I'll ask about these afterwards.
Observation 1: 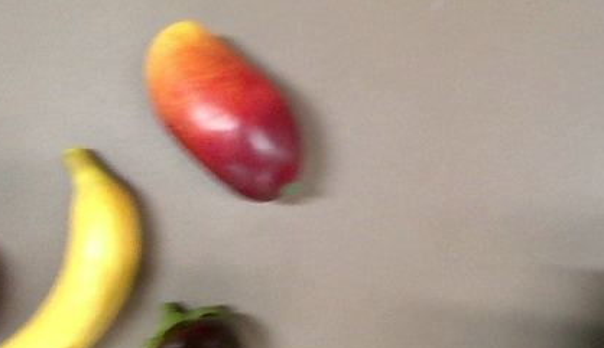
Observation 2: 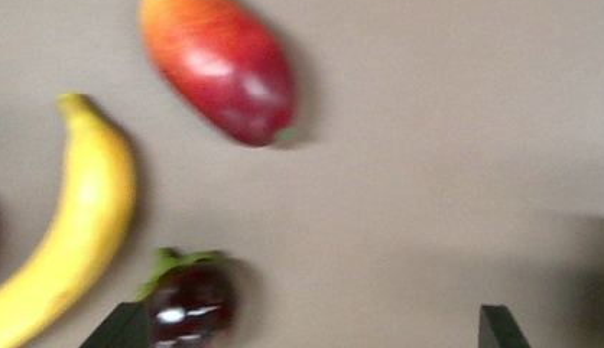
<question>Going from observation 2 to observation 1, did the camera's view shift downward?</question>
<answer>no</answer>
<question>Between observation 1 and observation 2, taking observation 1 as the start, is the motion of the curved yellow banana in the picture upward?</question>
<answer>yes</answer>
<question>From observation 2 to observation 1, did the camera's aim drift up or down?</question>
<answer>up</answer>
